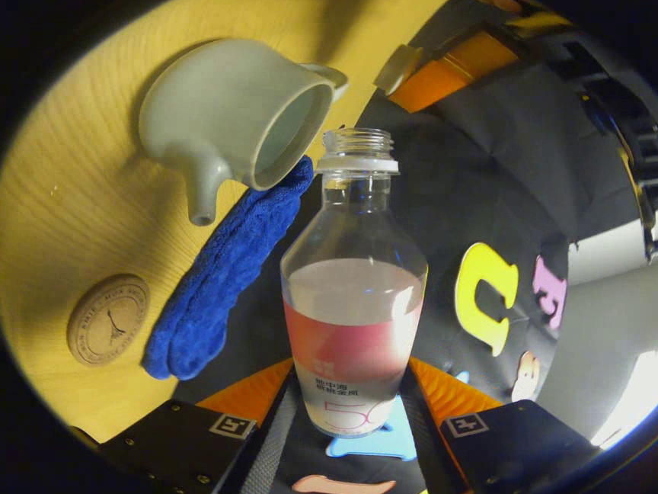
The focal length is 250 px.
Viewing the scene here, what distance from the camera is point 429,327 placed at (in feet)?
1.788

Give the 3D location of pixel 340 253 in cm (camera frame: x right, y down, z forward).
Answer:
(0.4, 0.2, 7.9)

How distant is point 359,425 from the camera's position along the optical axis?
0.315 ft

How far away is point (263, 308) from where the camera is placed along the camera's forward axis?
1.531ft

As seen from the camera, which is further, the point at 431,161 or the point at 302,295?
the point at 431,161

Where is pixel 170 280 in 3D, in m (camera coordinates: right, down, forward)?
(-0.147, 0.033, 0.190)

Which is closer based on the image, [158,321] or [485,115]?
[158,321]

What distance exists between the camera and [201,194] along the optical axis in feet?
0.234

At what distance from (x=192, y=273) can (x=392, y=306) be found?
0.690 feet

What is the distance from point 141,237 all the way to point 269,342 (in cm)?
38.7

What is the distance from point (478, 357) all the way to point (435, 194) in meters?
0.558

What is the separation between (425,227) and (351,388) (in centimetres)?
58.3

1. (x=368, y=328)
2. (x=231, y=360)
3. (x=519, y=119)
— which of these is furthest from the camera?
(x=519, y=119)

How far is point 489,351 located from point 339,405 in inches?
29.56

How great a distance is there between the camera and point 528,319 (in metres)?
0.671

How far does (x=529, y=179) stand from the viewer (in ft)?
1.934

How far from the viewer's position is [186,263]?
0.205 meters

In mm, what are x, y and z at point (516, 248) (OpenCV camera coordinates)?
(633, -2, 653)

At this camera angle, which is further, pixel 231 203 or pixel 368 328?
pixel 231 203

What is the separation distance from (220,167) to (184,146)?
0.057ft

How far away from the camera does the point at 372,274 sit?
0.075m

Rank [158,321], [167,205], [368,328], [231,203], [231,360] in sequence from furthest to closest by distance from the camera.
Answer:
[231,360], [231,203], [158,321], [167,205], [368,328]

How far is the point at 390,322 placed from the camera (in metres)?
0.075
